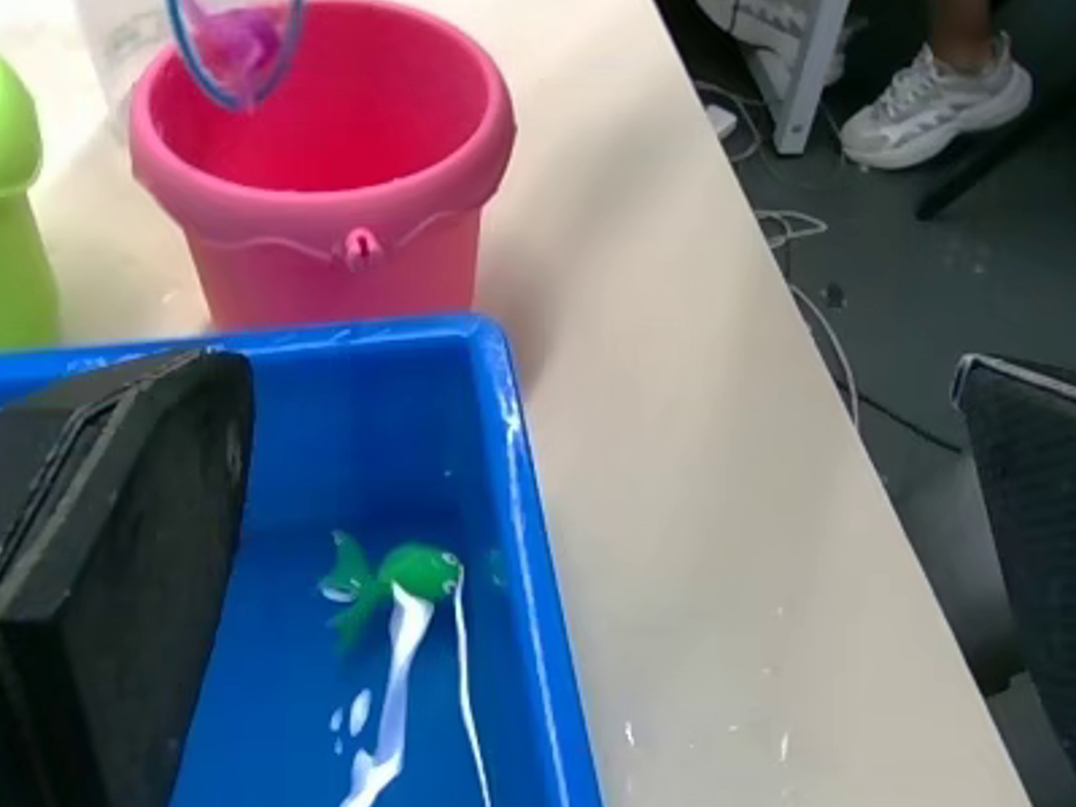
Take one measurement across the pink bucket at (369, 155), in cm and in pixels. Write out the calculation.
Real size ≈ 10.1 cm
Edge pixels: (135, 176), (511, 143)
Size in pixels = sqrt((511 - 135)^2 + (176 - 143)^2) = 377 px
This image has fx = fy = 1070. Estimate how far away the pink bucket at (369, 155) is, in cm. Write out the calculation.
Depth = focal length * real size / size in pixels = 1070 * 10.1 / 377 = 28.7 cm
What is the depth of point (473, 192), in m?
0.292
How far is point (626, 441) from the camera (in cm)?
35.0
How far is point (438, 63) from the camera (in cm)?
32.7
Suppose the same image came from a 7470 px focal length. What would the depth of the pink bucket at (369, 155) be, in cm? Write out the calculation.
Depth = focal length * real size / size in pixels = 7470 * 10.1 / 377 = 200.1 cm
